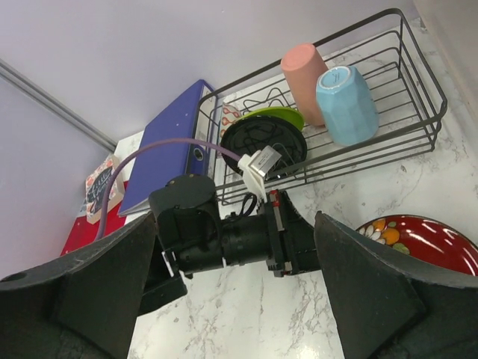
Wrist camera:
(1) Report the distance the red floral bowl seen at x=423, y=238 lies ahead of the fingertips along the gripper's heading. [inches] Digits only.
Solution: 3.3
(2) How much do the fingers need to go left or right to get in line with the lime-green bowl seen at x=287, y=114, in inches? Digits only. Count right as positive.
Solution: 3.5
(3) would 7 inches of forward travel leave the gripper short of the lime-green bowl seen at x=287, y=114
Solution: Yes.
(4) Which way is the red floral bowl seen at x=423, y=238, left or right of the gripper jaws?
Solution: right
